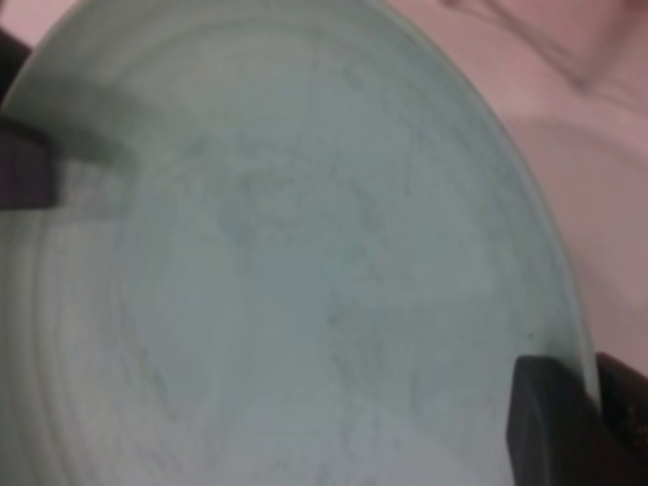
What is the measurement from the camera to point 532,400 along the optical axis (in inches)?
4.10

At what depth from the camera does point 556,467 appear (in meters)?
0.086

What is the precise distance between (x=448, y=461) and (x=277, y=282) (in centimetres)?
6.3

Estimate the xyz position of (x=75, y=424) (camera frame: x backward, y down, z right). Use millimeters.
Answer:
(-214, 61, -84)

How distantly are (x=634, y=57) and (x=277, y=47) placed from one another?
0.170 meters

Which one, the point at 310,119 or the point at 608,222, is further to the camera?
the point at 608,222

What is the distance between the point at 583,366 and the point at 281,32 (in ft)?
0.346

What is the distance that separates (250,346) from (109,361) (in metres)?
0.056

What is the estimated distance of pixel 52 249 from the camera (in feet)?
0.681

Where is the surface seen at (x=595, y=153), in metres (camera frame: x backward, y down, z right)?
(-0.261, -0.040, 0.116)

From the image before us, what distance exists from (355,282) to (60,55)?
0.377ft

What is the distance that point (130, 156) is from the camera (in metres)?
0.191

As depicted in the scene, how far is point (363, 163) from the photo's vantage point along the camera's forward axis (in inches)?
6.06

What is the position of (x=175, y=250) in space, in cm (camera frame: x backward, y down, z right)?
(-18.6, 0.1, -4.3)

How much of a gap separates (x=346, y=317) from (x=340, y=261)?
0.58 inches

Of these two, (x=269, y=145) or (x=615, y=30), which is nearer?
(x=269, y=145)

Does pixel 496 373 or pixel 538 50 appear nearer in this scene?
pixel 496 373

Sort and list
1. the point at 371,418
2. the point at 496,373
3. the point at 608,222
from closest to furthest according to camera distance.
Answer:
1. the point at 496,373
2. the point at 371,418
3. the point at 608,222

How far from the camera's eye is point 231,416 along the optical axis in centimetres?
18.5

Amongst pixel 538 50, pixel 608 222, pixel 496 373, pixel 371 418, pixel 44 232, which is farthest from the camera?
pixel 538 50

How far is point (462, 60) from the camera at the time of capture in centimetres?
30.6

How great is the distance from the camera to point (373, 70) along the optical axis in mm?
147

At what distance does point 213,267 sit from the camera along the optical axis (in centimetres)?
18.1
